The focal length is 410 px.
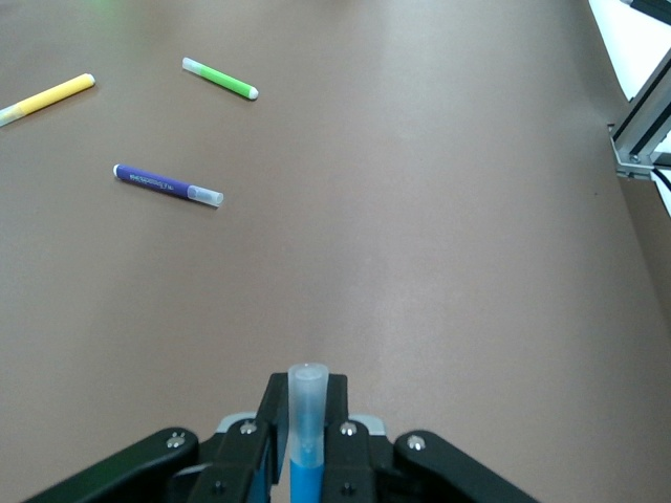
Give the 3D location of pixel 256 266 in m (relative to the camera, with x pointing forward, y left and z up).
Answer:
(0.391, 0.078, -0.013)

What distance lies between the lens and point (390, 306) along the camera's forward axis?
1.213ft

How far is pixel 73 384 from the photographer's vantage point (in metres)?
0.326

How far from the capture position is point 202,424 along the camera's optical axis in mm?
310

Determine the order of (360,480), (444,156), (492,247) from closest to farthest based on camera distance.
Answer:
(360,480) < (492,247) < (444,156)

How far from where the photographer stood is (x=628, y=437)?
1.018 feet

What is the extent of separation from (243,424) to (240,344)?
0.777ft

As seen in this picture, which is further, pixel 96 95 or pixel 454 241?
pixel 96 95

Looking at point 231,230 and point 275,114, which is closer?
point 231,230

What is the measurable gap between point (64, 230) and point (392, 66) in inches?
18.44

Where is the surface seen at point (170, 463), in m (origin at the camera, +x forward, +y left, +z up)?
(0.102, 0.043, -0.054)

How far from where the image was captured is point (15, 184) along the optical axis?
1.462 ft

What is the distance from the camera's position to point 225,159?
47.2 centimetres

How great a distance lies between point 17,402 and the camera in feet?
1.040

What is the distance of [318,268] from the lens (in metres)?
0.391

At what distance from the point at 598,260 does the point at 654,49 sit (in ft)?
1.471

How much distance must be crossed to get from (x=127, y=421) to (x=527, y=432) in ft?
1.016

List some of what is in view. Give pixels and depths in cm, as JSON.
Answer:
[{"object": "blue marker", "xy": [304, 451], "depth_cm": 14.2}]
